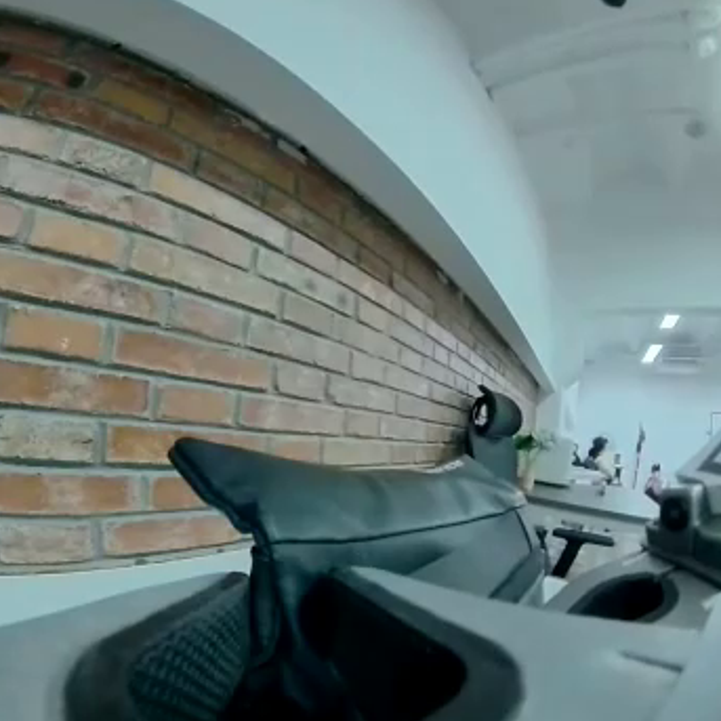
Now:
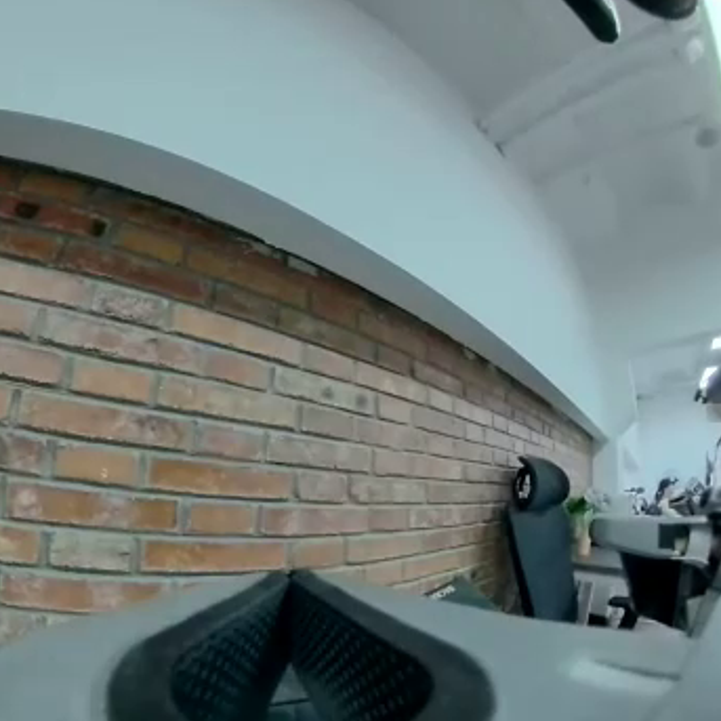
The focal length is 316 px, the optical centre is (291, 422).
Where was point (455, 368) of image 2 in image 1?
[428, 288]
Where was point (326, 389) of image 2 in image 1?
[309, 281]
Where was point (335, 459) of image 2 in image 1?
[314, 354]
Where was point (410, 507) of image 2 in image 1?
[382, 416]
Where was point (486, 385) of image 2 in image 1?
[454, 312]
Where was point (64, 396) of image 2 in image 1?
[20, 252]
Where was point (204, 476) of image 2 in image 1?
[179, 354]
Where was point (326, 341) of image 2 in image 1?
[312, 231]
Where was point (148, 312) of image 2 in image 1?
[124, 168]
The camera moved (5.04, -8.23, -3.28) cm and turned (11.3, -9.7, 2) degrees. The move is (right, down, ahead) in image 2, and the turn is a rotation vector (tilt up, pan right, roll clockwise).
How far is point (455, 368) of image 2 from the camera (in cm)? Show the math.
Match in image 1: (428, 288)
Lens distortion: too large to triangulate
Depth by eye ~ 82.6 cm
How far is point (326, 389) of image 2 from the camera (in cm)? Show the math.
Match in image 1: (309, 281)
Lens distortion: too large to triangulate
Depth by eye ~ 58.4 cm
